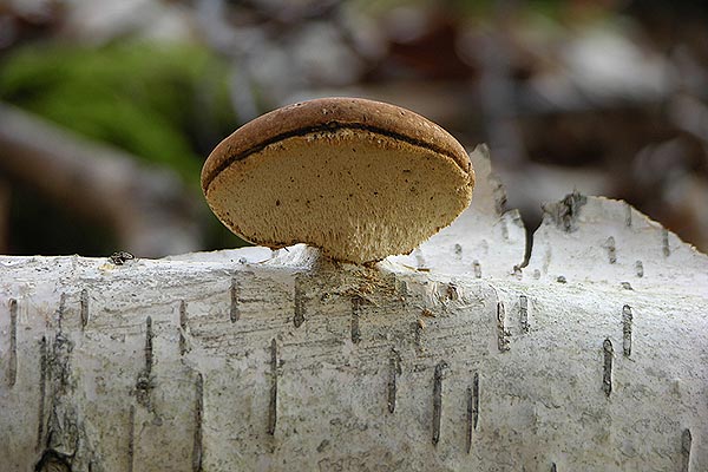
**How much distance separates the camera from the brown fungus cap near column 339, row 178?**
39.9 cm.

**Need depth of the spot at pixel column 703, row 332 from the camera.**
43.3 cm.

**please estimate depth for the spot at pixel column 486, row 398**
41.0 cm.

**Depth reading at the spot at pixel column 222, row 386?**
40.1 cm.

